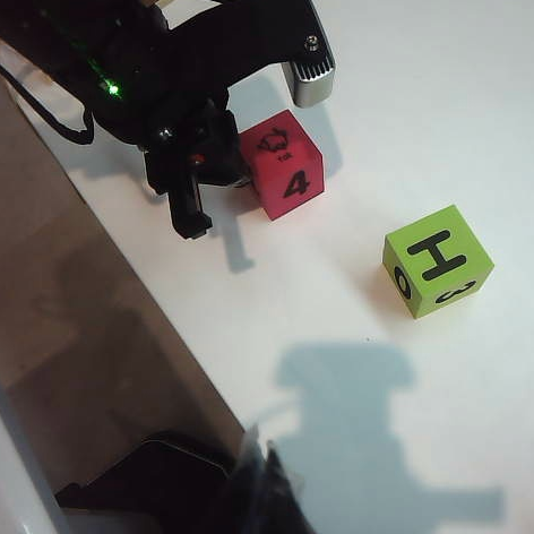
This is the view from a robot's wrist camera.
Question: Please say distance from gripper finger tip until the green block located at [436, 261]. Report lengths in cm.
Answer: 25.4cm

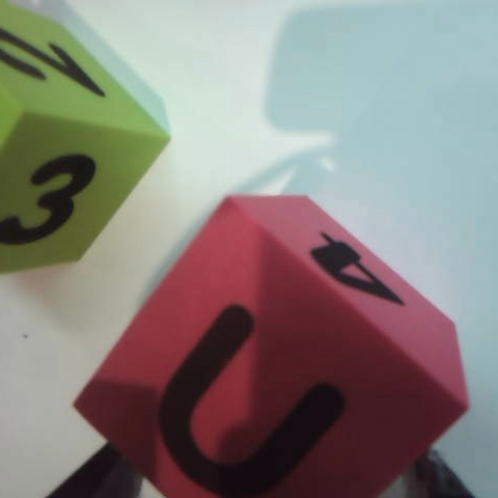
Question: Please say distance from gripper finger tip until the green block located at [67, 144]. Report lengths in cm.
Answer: 7.8cm

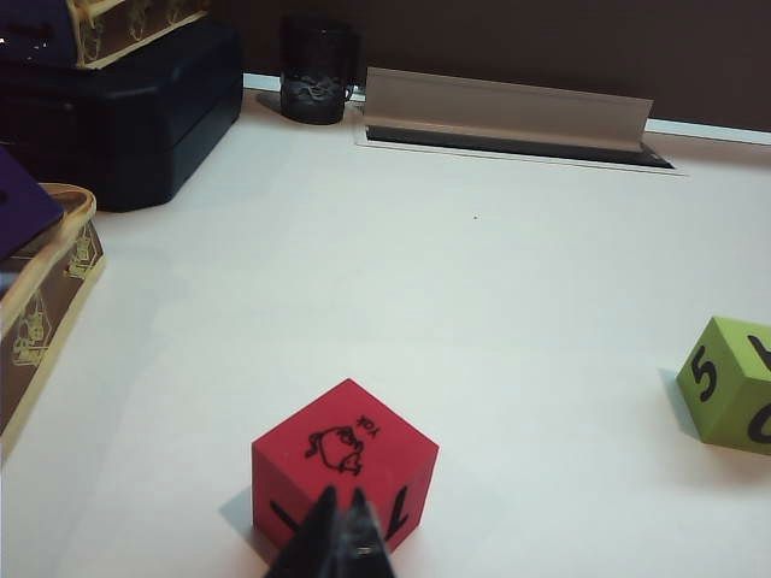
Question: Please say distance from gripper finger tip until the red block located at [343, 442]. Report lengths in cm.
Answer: 10.9cm

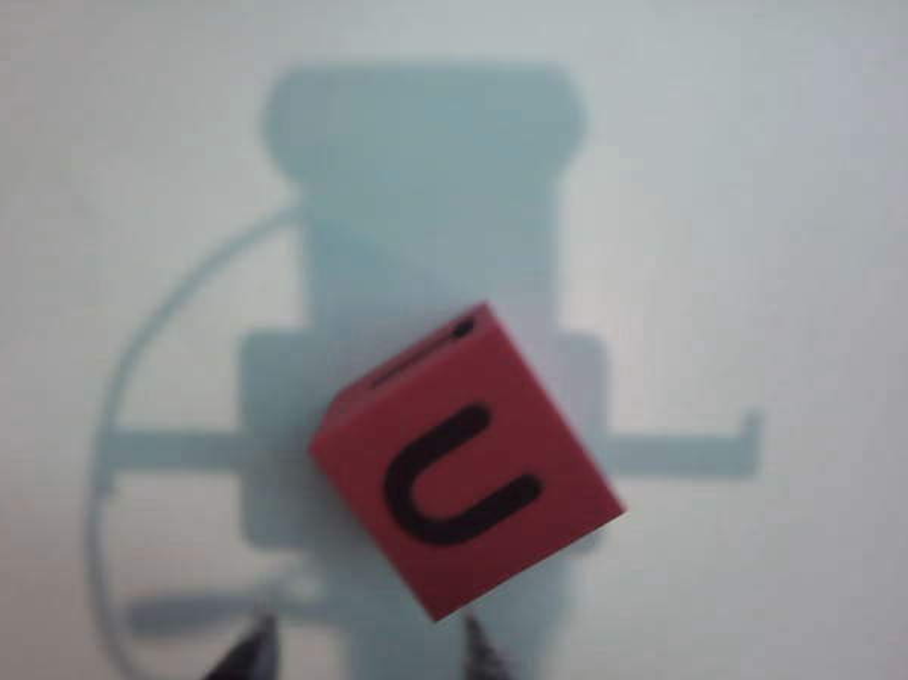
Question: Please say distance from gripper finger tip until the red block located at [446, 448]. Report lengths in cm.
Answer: 5.9cm

